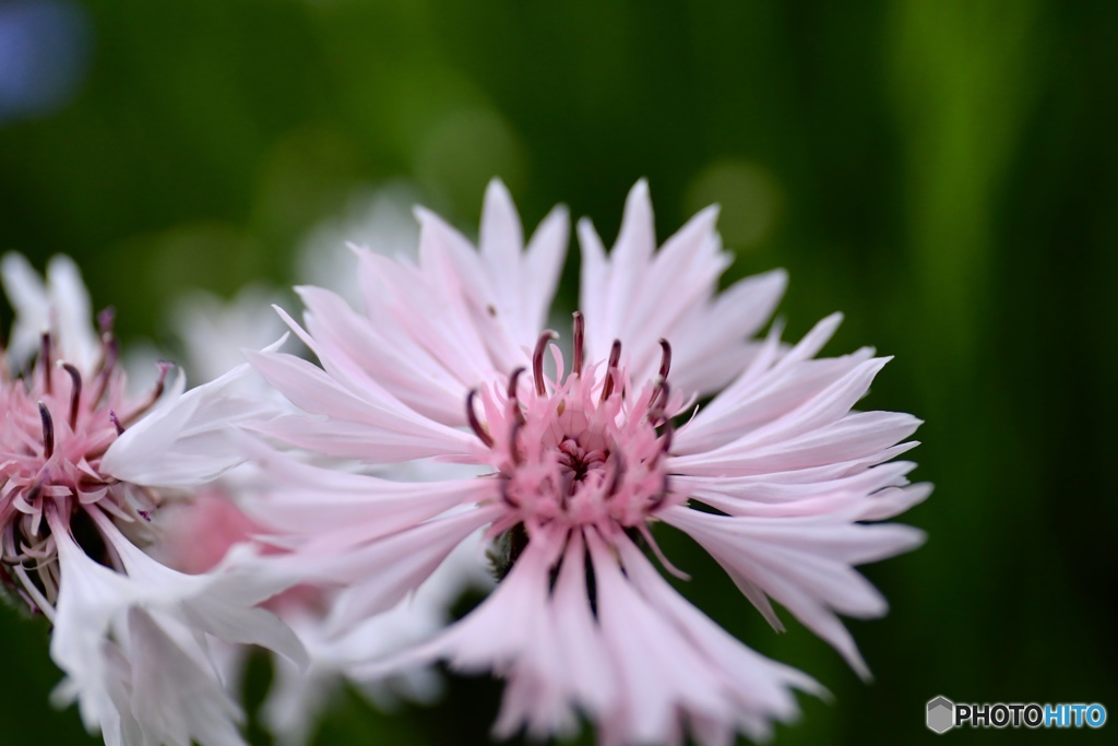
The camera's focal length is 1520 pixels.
Between the dark pink stamen seen at (74, 392) and the curved stamen filament seen at (540, 360), the distance is 3cm.
From the look of it, the curved stamen filament seen at (540, 360) is 10cm from the camera.
